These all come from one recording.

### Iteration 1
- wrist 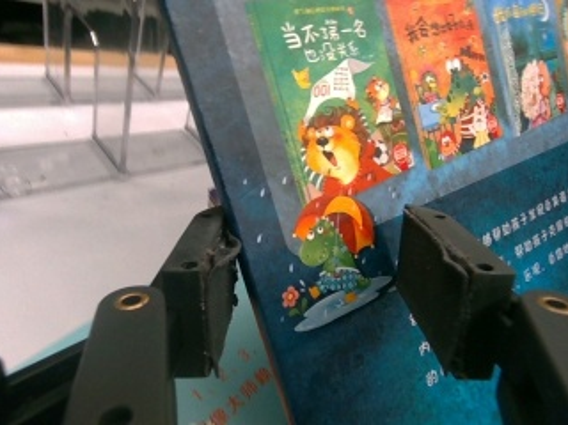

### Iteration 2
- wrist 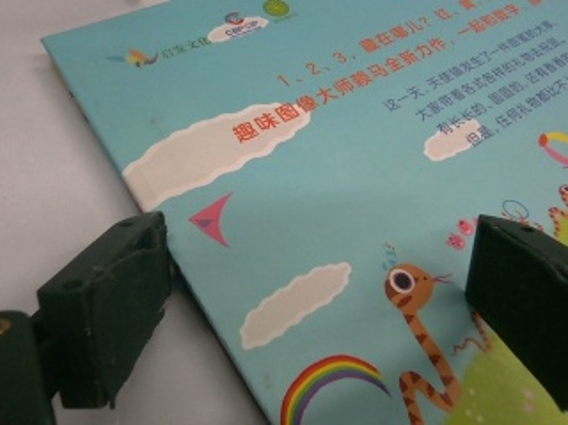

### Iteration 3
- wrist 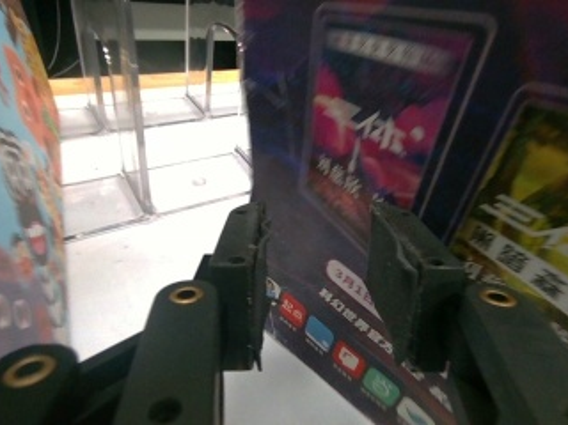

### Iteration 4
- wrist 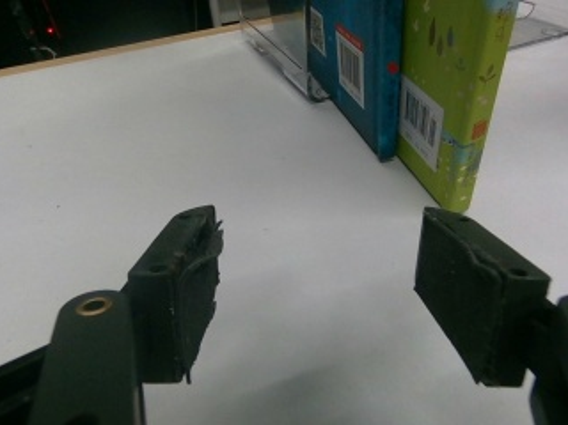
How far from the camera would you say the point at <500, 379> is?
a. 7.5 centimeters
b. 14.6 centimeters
a.
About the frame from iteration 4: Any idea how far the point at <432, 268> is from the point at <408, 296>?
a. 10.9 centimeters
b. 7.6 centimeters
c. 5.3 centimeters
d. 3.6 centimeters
b.
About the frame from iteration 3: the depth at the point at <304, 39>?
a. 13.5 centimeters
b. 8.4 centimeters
a.
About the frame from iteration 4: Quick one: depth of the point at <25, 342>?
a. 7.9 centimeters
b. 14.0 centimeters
b.
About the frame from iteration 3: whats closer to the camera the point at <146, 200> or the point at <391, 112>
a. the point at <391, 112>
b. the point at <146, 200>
a.
